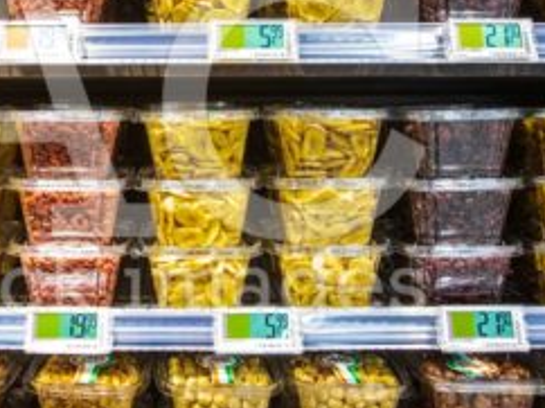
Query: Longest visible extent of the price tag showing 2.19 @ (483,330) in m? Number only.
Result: 0.077
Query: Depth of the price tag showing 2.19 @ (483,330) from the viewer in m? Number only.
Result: 0.777
